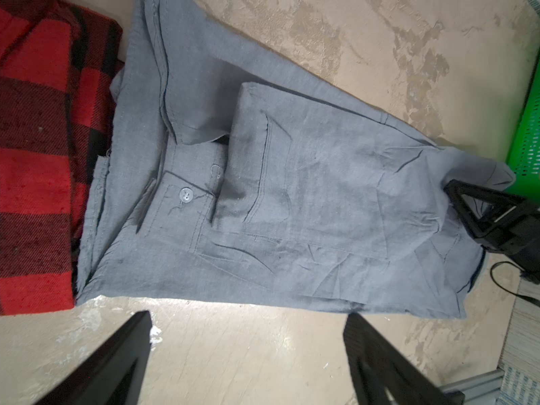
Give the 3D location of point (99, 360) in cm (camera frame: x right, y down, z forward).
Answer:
(-4.8, 4.1, 6.0)

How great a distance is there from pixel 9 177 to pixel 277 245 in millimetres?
221

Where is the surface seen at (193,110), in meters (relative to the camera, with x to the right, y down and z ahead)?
(-0.068, -0.076, 0.193)

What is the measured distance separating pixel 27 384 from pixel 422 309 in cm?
50.8

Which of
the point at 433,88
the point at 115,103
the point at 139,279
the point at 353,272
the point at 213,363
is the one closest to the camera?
the point at 115,103

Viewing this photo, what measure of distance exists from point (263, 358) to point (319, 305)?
9.2cm

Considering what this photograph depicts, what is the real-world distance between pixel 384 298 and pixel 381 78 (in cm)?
28.6

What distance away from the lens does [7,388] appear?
0.164m

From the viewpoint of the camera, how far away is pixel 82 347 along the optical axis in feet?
0.610

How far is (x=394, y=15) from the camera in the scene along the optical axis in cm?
30.4

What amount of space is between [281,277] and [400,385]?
19.4 cm

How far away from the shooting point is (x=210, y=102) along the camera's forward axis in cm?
20.3

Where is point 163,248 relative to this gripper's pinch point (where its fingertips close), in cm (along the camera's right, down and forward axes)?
(-8.4, -1.0, 9.7)

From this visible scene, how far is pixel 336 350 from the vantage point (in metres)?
0.344

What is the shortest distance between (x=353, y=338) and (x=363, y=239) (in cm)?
23.5

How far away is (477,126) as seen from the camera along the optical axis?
43.2 centimetres

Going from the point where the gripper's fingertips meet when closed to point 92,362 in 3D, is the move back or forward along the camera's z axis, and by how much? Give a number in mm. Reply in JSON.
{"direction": "back", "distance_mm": 37}

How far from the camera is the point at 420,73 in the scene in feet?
1.120

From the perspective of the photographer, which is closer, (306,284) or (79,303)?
(79,303)

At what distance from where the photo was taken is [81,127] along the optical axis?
0.469ft

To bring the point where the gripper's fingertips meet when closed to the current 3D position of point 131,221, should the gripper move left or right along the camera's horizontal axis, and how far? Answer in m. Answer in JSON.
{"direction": "left", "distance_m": 0.099}

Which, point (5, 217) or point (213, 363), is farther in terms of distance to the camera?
point (213, 363)

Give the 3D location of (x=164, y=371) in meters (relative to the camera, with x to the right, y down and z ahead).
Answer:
(-0.109, 0.161, 0.225)

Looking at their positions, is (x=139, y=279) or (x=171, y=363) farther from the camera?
(x=171, y=363)

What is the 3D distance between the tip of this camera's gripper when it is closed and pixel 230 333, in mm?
186

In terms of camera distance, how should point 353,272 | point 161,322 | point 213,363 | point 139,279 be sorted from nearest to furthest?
point 139,279
point 161,322
point 213,363
point 353,272

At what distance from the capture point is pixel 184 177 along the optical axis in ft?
0.604
